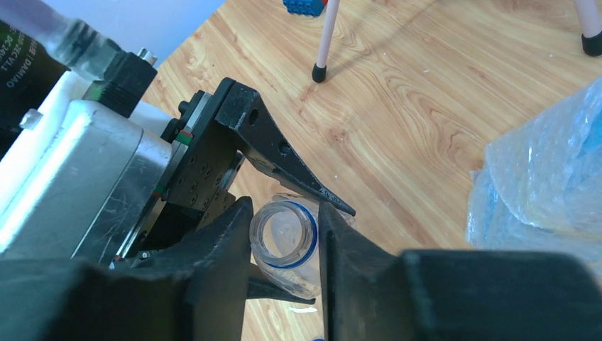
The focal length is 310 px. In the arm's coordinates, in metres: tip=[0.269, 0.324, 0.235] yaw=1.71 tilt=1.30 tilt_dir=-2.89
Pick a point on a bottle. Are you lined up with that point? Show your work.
Bottle: at (285, 226)
Going straight down, the gripper lands at: (285, 205)
Offset right in the image ≈ -0.001 m
Offset up in the image ≈ -0.010 m
Image right, in the arm's axes = (cos(yaw), sin(yaw)) = (cos(1.71), sin(1.71)) = (-0.139, 0.990)
Image up, in the arm's axes = (-sin(yaw), cos(yaw)) = (-0.990, -0.139)
Move = offset right * image right + offset up * image up = -0.001 * (-0.139, 0.990) + (-0.010) * (-0.990, -0.139) = (0.010, 0.000) m
New position = tip + move = (0.269, 0.324) + (0.010, 0.000) = (0.279, 0.324) m
Length of the move = sqrt(0.010^2 + 0.000^2) = 0.010 m
Lined up (within 0.02 m)? 0.010 < 0.02, so yes
